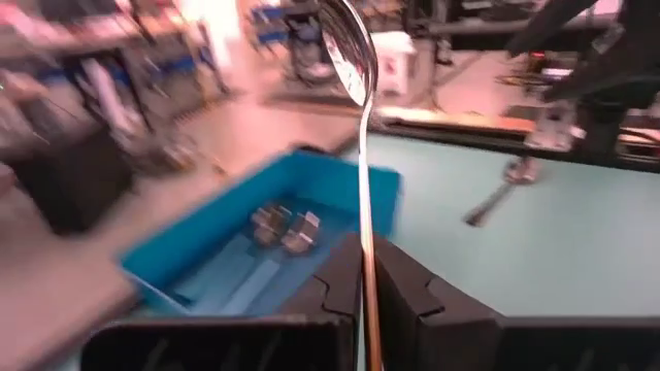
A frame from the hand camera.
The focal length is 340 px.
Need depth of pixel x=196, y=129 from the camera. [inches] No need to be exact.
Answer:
It's roughly 142 in from the lens.
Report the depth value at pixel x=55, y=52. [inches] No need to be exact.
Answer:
That's 98 in.
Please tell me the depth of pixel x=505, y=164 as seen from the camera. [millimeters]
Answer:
About 505 mm.
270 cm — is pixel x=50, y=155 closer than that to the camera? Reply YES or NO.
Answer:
YES.
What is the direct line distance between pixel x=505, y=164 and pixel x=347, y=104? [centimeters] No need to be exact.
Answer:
I get 345 cm.
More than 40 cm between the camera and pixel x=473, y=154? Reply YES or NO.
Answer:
YES.
